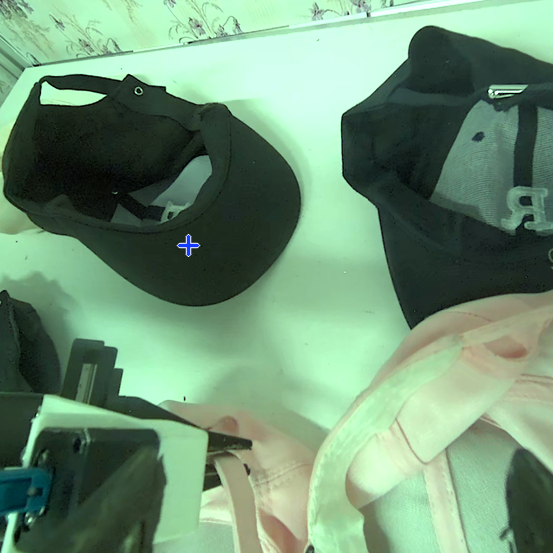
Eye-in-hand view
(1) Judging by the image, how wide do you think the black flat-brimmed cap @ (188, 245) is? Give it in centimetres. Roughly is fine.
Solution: 25 cm
